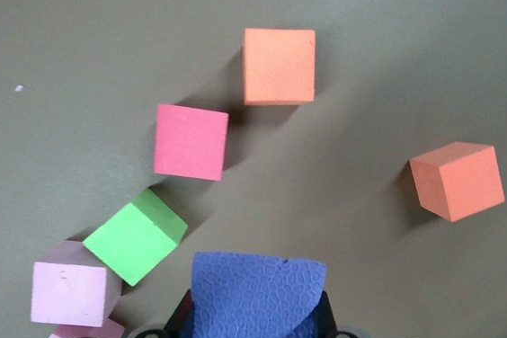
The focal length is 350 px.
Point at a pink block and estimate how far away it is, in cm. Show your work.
Pixel: (190, 134)
Edges: (155, 138), (224, 146)
Apparent size = sqrt((224 - 155)^2 + (146 - 138)^2) = 69 px
Real size ≈ 5.9 cm
Distance = focal length * real size / apparent size = 350 * 5.9 / 69 = 29.9 cm
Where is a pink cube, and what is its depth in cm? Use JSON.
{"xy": [110, 333], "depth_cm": 37.2}
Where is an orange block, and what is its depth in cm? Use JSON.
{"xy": [456, 175], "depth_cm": 33.6}
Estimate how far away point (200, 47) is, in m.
0.346
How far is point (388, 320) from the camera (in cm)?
43.0
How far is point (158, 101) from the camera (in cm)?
35.1
